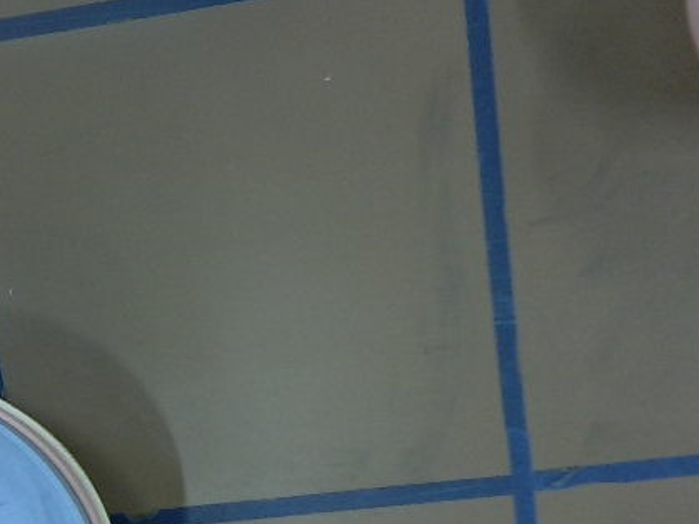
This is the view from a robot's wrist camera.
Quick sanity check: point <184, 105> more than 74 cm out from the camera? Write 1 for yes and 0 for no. 0
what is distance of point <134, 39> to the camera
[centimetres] 33.8 cm
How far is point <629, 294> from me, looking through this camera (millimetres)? 348 mm
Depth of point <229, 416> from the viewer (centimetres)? 35.6 cm
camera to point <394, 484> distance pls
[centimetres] 35.9 cm
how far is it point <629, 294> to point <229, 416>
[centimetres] 18.6 cm
